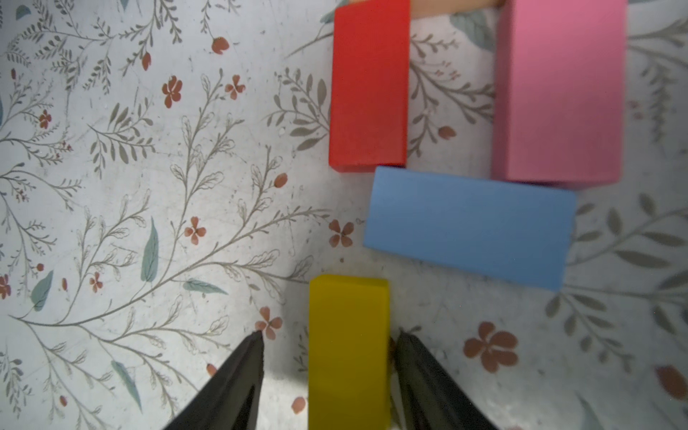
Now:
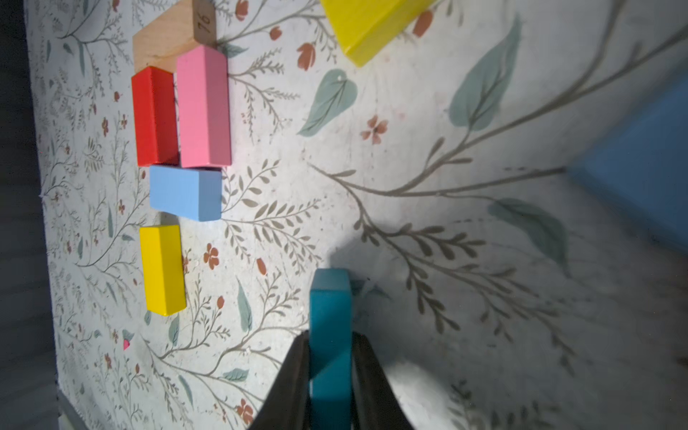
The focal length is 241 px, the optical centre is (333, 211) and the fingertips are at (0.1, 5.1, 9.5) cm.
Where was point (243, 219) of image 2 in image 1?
[614, 287]
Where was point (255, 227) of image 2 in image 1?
[657, 305]
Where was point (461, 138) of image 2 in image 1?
out of view
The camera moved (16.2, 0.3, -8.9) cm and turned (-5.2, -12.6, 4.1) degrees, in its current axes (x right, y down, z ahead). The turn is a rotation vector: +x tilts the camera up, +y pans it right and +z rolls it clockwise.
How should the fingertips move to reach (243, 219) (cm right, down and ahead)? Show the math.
In image 1: (614, 287)
Lens distortion: small
With the camera's turn undone = (614, 287) rotated by (5.2, 12.6, -4.1) degrees = (781, 258)
Shift in x = 781 - 243 = 538 px
Pixels from centre = 781 - 333 = 448 px
Depth = (focal length * move right - pixels from centre * move ahead) / shift = (241 * 16.2 - 448 * (-8.9)) / 538 = (3904.2 - (-3987.2)) / 538 = 7891.4 / 538 = 14.7 cm
Right of the camera = (x - centre x) * depth / focal length = (243 - 333) * 14.7 / 241 = -5.5 cm
Down from the camera = (y - centre y) * depth / focal length = (219 - 211) * 14.7 / 241 = 0.5 cm
From the fingertips = (right, down, depth) - fingertips = (-5.5, 0.5, 14.7) - (0.1, 5.1, 9.5) = (-5.6, -4.6, 5.2) cm
Would the fingertips close on that exact spot? no
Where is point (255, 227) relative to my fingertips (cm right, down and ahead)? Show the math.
In image 1: (657, 305)
Lens distortion: small
With the camera's turn undone = (657, 305) rotated by (5.2, 12.6, -4.1) degrees = (863, 282)
Shift in x = 863 - 255 = 608 px
Pixels from centre = 863 - 333 = 530 px
Depth = (focal length * move right - pixels from centre * move ahead) / shift = (241 * 16.2 - 530 * (-8.9)) / 608 = (3904.2 - (-4717)) / 608 = 8621.2 / 608 = 14.2 cm
Right of the camera = (x - centre x) * depth / focal length = (255 - 333) * 14.2 / 241 = -4.6 cm
Down from the camera = (y - centre y) * depth / focal length = (227 - 211) * 14.2 / 241 = 0.9 cm
From the fingertips = (right, down, depth) - fingertips = (-4.6, 0.9, 14.2) - (0.1, 5.1, 9.5) = (-4.7, -4.2, 4.7) cm
Would the fingertips close on that exact spot? no
